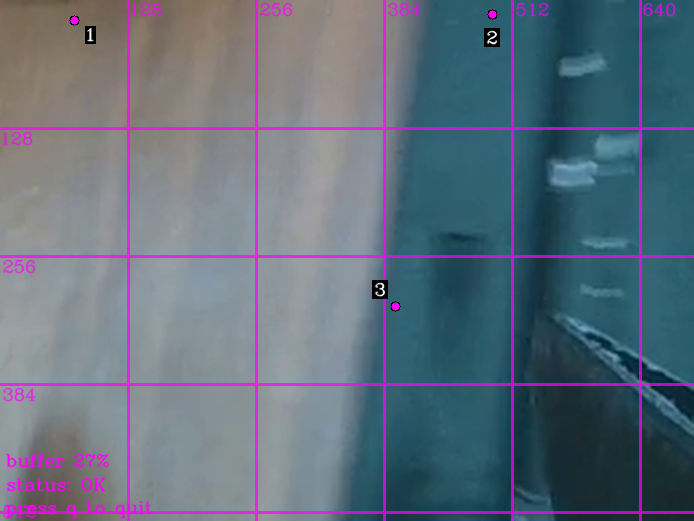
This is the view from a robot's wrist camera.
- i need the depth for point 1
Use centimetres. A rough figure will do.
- 22cm.
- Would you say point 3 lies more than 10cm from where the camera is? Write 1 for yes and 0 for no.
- 1
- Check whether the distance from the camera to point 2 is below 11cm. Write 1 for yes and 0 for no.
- 0
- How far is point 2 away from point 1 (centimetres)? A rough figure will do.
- 9cm.
